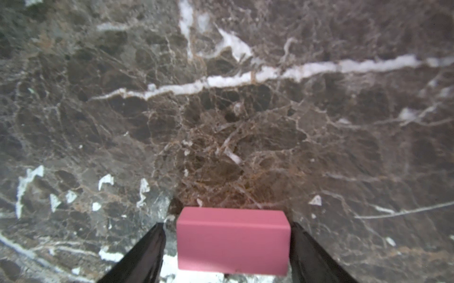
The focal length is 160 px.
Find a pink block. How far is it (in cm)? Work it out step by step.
Location: (230, 241)
Opposite edges: (177, 238), (289, 243)
Span in pixels = sqrt((289 - 177)**2 + (243 - 238)**2) = 112 px
Real span ~ 5.9 cm
Distance = focal length * real span / span in pixels = 160 * 5.9 / 112 = 8.4 cm
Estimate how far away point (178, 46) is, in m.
0.09
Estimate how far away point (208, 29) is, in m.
0.08
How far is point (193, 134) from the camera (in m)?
0.09
